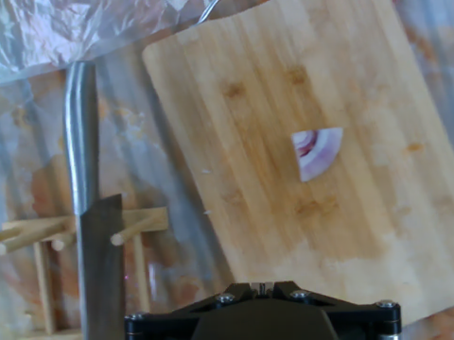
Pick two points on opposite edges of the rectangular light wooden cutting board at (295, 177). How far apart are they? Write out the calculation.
Real span ≈ 23.4 cm
Opposite edges: (209, 213), (438, 118)
Span in the image = √((438 - 209)² + (213 - 118)²) = 248 px
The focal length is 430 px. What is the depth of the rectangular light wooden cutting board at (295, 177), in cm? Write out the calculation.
Distance = focal length · real span / span in the image = 430 · 23.4 / 248 = 40.6 cm
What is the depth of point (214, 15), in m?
0.415
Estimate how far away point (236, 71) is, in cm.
40.3
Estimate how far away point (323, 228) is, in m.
0.406
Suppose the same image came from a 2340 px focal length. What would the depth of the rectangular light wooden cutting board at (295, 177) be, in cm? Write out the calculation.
Distance = focal length · real span / span in the image = 2340 · 23.4 / 248 = 220.8 cm
